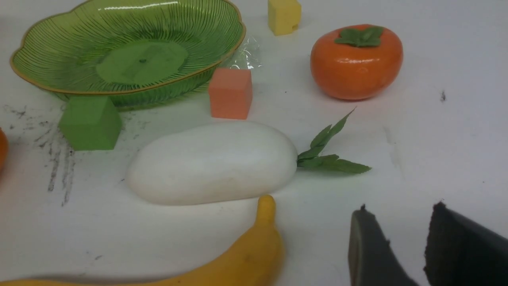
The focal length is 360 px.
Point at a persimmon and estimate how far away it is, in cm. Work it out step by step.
Pixel: (357, 55)
Opposite edges: (311, 68), (402, 56)
Size in pixels = √((402 − 311)² + (68 − 56)²) = 92 px
Physical size ≈ 8.5 cm
Distance from the camera = focal length × physical size ÷ size in pixels = 360 × 8.5 ÷ 92 = 33.3 cm
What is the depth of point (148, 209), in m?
0.280
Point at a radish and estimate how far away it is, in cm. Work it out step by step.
Pixel: (224, 161)
Opposite edges: (241, 121), (251, 197)
Size in pixels = √((251 − 241)² + (197 − 121)²) = 77 px
Physical size ≈ 6.0 cm
Distance from the camera = focal length × physical size ÷ size in pixels = 360 × 6.0 ÷ 77 = 28.1 cm
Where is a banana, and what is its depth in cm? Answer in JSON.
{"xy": [247, 266], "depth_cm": 21.7}
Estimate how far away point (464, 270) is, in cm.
9.5
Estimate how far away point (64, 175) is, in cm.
30.7
